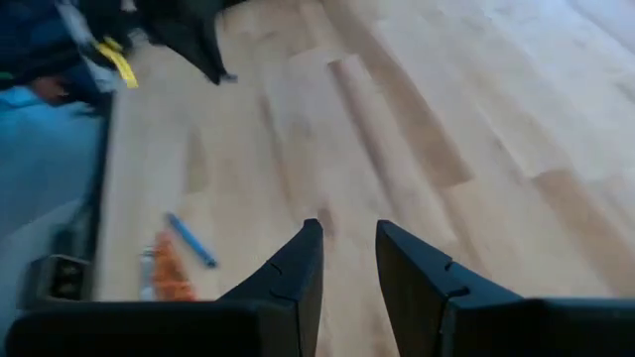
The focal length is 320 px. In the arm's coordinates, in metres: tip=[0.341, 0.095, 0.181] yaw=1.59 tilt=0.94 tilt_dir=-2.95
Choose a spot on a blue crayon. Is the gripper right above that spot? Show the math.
Blue crayon: pixel (175, 222)
Where the gripper would land: (390, 319)
Offset right in the image ~ -0.222 m
Offset up in the image ~ 0.103 m
Image right, in the arm's axes = (cos(yaw), sin(yaw)) = (cos(1.59), sin(1.59)) = (-0.019, 1.000)
Image up, in the arm's axes = (-sin(yaw), cos(yaw)) = (-1.000, -0.019)
Move = offset right * image right + offset up * image up = -0.222 * (-0.019, 1.000) + 0.103 * (-1.000, -0.019) = (-0.099, -0.224) m
Goal = tip + move = (0.341, 0.095) + (-0.099, -0.224) = (0.242, -0.129) m
Distance to move = sqrt((-0.099)**2 + (-0.224)**2) = 0.245 m
Lined up (within 0.02 m)? 0.245 >= 0.02, so no
